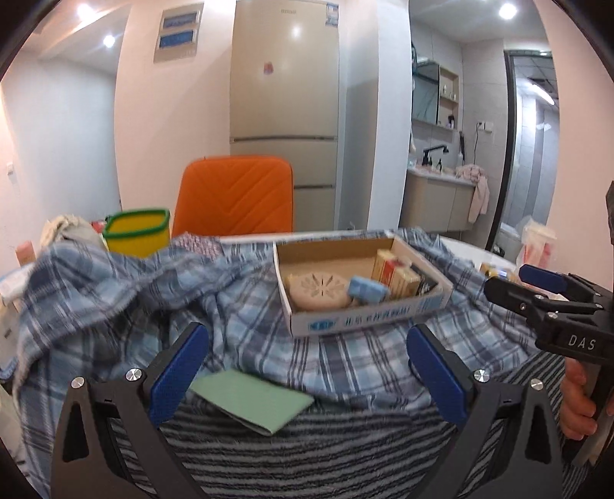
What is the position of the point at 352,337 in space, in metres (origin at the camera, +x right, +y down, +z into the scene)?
(0.057, 0.098, 0.270)

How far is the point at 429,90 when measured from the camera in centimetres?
140.4

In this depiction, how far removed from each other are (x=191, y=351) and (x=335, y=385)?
0.559 feet

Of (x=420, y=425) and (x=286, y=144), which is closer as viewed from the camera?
(x=420, y=425)

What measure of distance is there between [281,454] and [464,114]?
2.550 meters

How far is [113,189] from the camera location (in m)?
2.183

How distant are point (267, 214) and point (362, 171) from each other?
1011 millimetres

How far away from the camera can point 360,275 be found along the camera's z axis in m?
0.394

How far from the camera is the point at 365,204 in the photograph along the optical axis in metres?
1.397

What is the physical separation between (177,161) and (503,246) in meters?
2.952

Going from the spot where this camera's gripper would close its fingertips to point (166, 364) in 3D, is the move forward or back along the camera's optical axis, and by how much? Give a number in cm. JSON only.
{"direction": "back", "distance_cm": 6.0}

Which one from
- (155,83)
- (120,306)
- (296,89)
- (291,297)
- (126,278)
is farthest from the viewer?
(155,83)

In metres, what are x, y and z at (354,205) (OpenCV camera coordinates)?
(0.328, -0.337, 1.538)

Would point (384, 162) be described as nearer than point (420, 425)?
No

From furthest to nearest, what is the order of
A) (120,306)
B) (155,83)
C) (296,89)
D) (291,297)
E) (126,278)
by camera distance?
(155,83)
(296,89)
(291,297)
(126,278)
(120,306)

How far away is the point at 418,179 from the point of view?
135.0cm

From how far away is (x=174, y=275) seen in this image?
28.0 centimetres

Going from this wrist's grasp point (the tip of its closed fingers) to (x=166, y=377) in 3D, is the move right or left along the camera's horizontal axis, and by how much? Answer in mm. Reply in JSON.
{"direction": "left", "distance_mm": 50}

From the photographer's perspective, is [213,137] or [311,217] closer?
[311,217]

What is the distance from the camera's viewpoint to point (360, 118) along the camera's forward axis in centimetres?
128.2

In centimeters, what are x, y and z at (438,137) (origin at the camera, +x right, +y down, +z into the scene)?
(117.2, -104.5, 164.8)

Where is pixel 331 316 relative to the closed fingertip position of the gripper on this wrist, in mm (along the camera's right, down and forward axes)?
(29, 32, 127)

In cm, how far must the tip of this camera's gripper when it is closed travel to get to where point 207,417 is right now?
12.6

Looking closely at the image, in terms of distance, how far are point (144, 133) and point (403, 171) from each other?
5.697 ft

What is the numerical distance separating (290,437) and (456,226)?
1926mm

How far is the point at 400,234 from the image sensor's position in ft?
1.874

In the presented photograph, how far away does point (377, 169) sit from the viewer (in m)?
1.247
